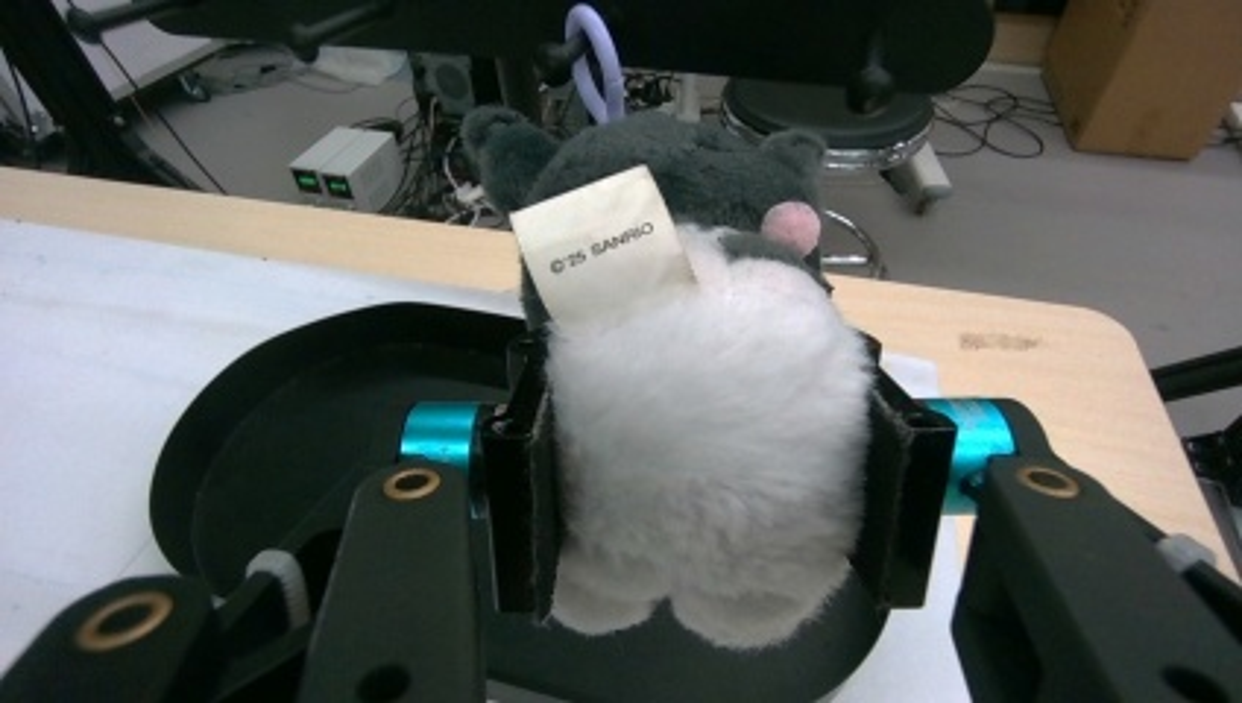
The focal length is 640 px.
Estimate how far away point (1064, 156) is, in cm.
172.2
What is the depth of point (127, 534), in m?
0.268
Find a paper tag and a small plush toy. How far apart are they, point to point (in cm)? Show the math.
Paper tag: at (596, 235), depth ≈ 8.9 cm
Small plush toy: at (710, 385), depth ≈ 8.3 cm
Difference across the image ≈ 2.5 cm
Depth difference = 8.9 - 8.3 = 0.6 cm
Straight-line distance = √(difference across the image² + depth difference²) = √(2.5² + 0.6²) = 2.6 cm
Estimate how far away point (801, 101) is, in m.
0.977
